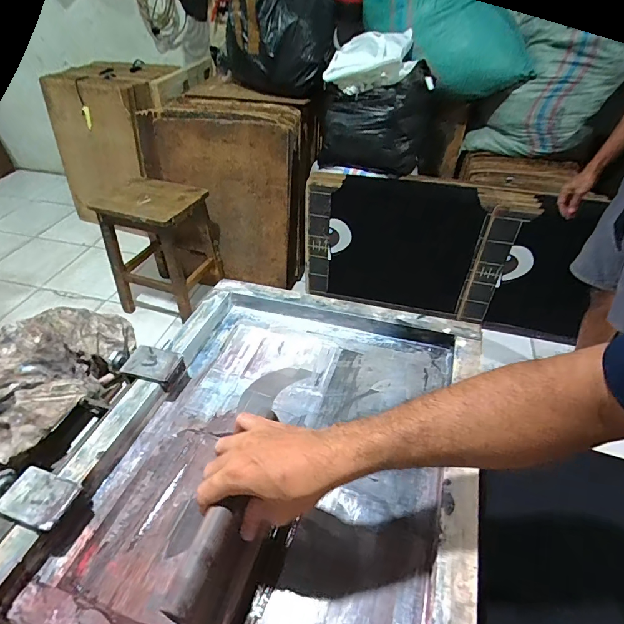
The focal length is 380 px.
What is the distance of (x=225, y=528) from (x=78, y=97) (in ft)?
8.016

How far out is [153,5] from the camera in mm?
2055

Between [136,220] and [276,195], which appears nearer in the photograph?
[136,220]

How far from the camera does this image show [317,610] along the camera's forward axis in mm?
371

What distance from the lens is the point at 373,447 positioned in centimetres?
32.0

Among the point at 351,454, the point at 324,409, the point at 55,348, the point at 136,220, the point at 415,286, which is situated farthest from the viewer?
the point at 415,286

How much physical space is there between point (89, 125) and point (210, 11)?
0.898 m

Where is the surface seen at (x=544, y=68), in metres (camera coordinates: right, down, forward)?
(0.887, -0.928, 1.461)

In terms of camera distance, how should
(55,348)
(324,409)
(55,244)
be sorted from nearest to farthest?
(324,409), (55,348), (55,244)

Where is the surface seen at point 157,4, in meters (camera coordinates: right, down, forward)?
(-0.826, -1.647, 2.047)

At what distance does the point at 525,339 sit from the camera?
67.16 inches

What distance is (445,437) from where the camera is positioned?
322 millimetres

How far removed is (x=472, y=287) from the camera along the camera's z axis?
1.650 m

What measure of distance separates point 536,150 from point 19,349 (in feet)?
6.491

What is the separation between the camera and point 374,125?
149.6 cm

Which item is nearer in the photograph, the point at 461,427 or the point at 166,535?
the point at 461,427

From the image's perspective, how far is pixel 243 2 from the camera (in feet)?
4.952

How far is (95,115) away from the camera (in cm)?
207.2

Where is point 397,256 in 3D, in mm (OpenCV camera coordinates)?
(385, -249, 1729)

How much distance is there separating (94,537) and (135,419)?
0.139 meters

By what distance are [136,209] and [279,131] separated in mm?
637

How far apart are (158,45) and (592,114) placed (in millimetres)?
2199

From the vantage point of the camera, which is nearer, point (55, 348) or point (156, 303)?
point (55, 348)
